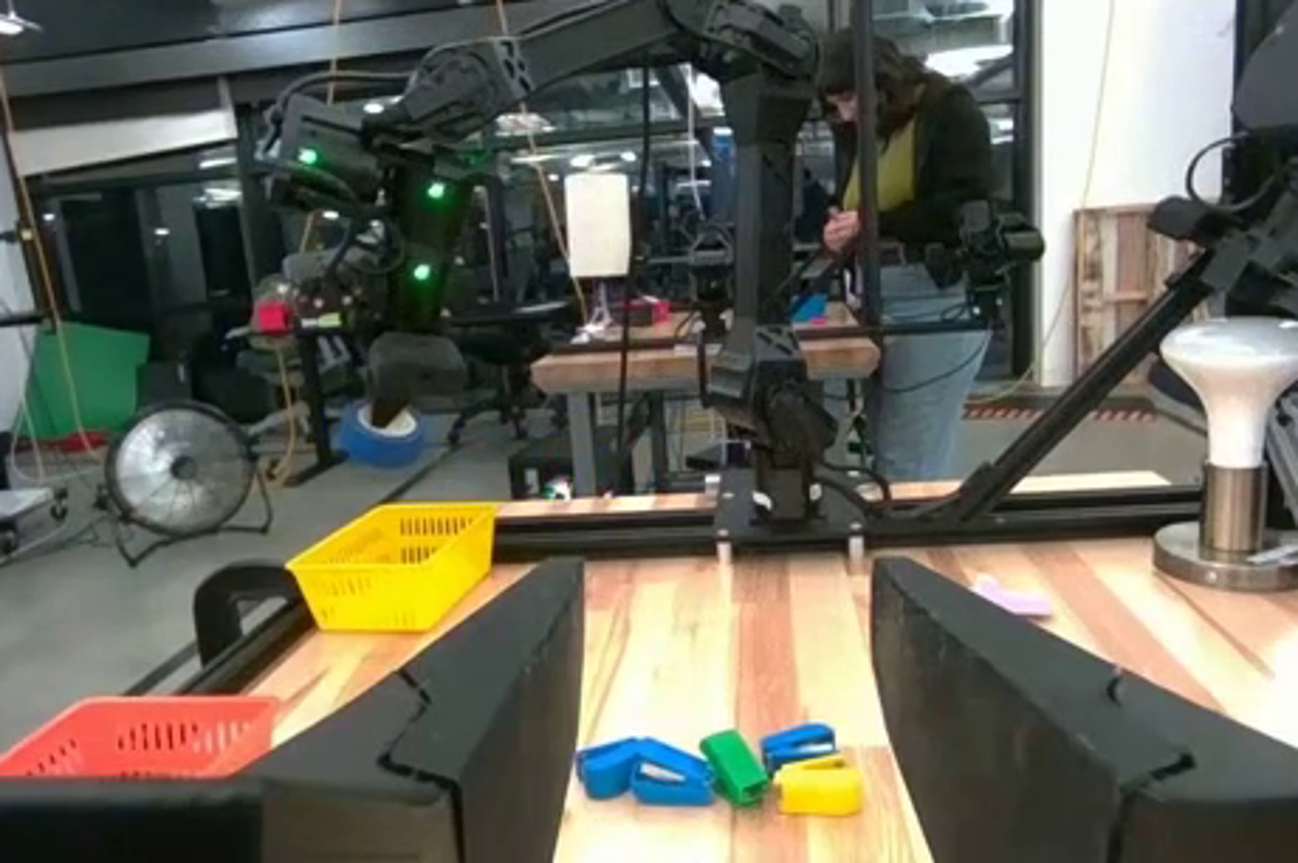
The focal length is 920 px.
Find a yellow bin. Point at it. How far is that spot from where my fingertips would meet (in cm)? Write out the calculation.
Where the fingertips would meet: pixel (734, 594), depth ≈ 11.0 cm
Yellow bin: pixel (396, 568), depth ≈ 65.4 cm
Ahead = object depth − fingertip depth = 65.4 − 11.0 = 54.4 cm
Right of the fingertips ≈ -19.1 cm
Down from the fingertips ≈ 7.7 cm
Distance = √(ahead² + right² + down²) = √(54.4² + (-19.1)² + 7.7²) = 58.2 cm
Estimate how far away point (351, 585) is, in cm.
66.4
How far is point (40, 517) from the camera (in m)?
3.942
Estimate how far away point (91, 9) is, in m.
4.600
